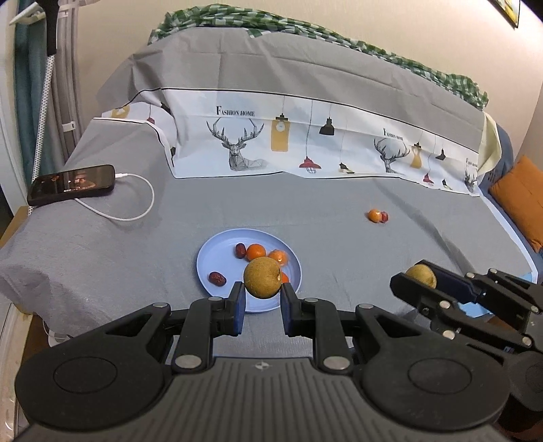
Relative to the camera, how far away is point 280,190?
69.4cm

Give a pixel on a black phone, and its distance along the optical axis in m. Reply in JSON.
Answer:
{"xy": [71, 184], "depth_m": 0.311}

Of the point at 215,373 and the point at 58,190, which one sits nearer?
the point at 215,373

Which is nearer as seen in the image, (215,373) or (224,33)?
(215,373)

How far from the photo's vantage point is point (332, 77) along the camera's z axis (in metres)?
0.715

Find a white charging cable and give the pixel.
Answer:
(131, 219)

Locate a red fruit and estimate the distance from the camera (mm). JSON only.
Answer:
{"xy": [384, 217], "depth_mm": 664}

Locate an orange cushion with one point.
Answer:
(523, 197)

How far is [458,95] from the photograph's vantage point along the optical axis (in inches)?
31.72

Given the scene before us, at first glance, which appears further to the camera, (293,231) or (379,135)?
(379,135)

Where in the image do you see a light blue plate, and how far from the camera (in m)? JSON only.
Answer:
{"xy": [210, 258], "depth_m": 0.471}

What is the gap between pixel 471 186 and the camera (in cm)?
98.8

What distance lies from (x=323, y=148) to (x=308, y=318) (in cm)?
83.2

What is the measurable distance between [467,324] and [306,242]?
468 millimetres

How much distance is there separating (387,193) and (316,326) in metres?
0.823

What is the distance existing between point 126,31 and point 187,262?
0.901 meters

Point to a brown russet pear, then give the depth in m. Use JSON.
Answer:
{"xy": [262, 277], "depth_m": 0.143}

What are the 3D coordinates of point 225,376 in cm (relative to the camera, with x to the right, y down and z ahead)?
(-1.0, 3.7, 5.5)

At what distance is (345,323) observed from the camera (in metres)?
0.091

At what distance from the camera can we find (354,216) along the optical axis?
668mm

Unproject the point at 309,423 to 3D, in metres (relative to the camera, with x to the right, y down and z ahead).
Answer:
(0.009, 0.040, 0.040)

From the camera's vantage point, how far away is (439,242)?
2.064 ft

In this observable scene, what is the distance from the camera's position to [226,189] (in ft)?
2.183
